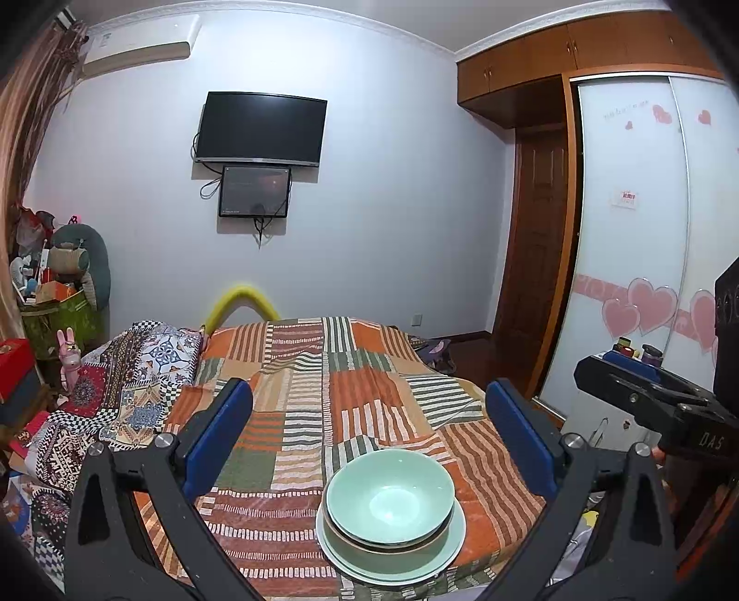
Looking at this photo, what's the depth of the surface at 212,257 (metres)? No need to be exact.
1.46 m or so.
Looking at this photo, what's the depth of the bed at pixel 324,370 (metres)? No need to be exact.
0.76 m or so.
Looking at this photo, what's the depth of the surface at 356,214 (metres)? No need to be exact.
1.77 m or so.
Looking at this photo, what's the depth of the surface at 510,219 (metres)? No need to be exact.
2.28 m or so.
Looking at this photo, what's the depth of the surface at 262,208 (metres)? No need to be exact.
1.44 m or so.
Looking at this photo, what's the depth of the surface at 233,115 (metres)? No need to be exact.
1.21 m or so.
